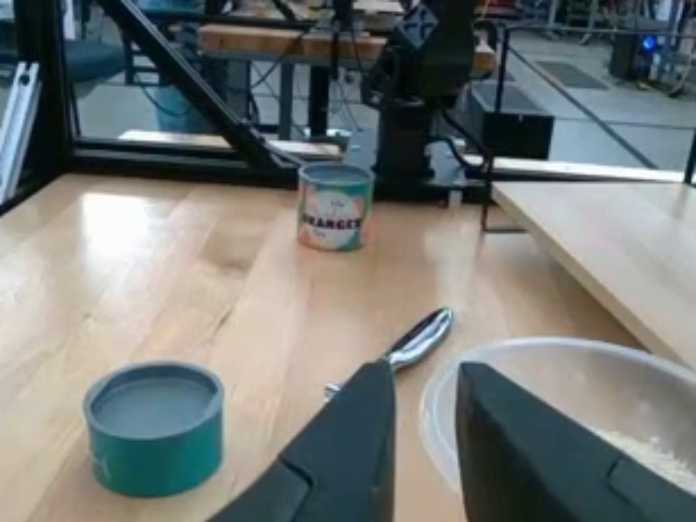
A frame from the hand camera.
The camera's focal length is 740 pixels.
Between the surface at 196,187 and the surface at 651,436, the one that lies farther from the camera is the surface at 196,187.
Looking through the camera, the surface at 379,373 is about 9.9 cm away.
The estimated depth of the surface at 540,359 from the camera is 39.0 cm.
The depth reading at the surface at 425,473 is 35.9 cm.
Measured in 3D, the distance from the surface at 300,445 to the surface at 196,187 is 69.5 cm.
